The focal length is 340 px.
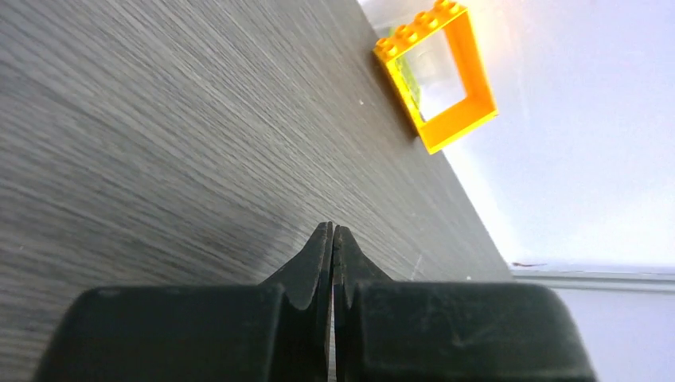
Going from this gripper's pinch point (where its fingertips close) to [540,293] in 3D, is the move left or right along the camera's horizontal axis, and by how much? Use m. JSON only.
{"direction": "right", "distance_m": 0.023}

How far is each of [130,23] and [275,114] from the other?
0.067m

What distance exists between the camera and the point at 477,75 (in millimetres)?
273

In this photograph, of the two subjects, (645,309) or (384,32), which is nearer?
(384,32)

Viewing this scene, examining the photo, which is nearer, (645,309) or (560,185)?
(560,185)

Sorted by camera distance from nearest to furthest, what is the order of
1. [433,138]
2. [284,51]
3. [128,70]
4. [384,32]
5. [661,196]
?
[128,70] → [284,51] → [384,32] → [433,138] → [661,196]

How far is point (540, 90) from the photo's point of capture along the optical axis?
317 mm

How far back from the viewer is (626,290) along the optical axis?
0.655m

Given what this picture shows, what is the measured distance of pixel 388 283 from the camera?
0.036 m

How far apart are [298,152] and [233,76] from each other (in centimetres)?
4.9

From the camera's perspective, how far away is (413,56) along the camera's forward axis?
302 mm

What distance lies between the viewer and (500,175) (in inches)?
17.44

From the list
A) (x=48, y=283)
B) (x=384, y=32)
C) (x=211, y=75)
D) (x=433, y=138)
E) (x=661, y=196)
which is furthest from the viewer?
(x=661, y=196)

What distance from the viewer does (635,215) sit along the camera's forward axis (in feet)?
1.565

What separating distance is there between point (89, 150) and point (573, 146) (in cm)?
43.3

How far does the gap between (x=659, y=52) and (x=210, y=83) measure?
0.336 metres

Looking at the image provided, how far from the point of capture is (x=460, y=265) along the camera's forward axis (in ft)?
1.294

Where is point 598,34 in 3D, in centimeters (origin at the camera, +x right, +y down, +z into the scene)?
(20.1, -12.2, 26.2)

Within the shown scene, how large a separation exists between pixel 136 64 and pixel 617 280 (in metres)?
0.847

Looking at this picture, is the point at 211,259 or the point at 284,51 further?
the point at 284,51

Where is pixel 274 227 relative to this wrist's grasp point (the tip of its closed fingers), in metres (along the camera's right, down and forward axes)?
(-0.026, -0.002, 0.007)

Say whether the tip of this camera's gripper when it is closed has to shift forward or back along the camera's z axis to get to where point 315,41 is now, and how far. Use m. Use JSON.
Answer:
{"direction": "forward", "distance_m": 0.050}

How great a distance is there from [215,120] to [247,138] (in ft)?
0.054

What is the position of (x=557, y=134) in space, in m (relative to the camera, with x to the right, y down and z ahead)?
(0.234, -0.062, 0.362)

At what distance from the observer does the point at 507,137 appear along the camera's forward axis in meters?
0.379

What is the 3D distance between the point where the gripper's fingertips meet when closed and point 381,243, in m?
0.099

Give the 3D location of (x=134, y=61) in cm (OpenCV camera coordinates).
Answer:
(-6.6, -4.3, 11.1)
